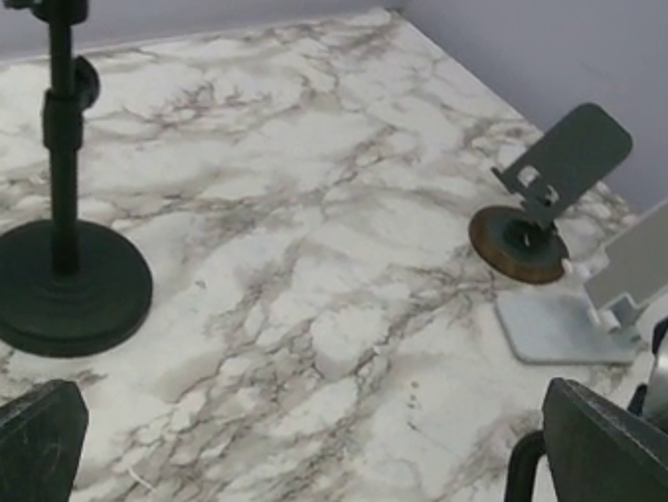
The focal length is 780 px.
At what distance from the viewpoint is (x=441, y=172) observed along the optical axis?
73.6cm

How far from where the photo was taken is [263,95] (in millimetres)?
747

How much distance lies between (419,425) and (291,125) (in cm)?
32.8

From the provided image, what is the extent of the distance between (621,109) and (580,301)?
0.868ft

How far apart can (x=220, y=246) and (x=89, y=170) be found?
12.1 cm

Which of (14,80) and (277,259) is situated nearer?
(277,259)

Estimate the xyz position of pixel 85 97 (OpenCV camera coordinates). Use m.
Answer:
(-0.135, -0.083, 0.430)

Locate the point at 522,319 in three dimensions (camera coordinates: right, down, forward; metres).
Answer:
(0.149, 0.054, 0.608)

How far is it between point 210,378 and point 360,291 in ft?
0.48

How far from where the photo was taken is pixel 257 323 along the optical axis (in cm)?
54.0

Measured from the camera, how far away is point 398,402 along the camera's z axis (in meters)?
0.52

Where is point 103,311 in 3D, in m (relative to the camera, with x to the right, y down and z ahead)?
(-0.146, 0.039, 0.492)

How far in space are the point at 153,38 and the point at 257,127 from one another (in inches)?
6.12

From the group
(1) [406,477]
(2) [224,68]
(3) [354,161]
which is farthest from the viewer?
(2) [224,68]

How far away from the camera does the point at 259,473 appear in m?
0.46

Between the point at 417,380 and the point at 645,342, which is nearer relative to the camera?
the point at 417,380

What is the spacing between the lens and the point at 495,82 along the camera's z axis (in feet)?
2.96

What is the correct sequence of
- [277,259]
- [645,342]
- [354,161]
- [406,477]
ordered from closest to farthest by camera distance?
[406,477] < [277,259] < [645,342] < [354,161]

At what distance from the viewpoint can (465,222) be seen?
0.69 meters

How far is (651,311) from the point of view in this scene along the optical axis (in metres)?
0.67

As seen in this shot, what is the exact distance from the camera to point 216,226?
0.60 meters

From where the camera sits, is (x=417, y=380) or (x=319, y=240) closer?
(x=417, y=380)

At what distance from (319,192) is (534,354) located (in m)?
0.22
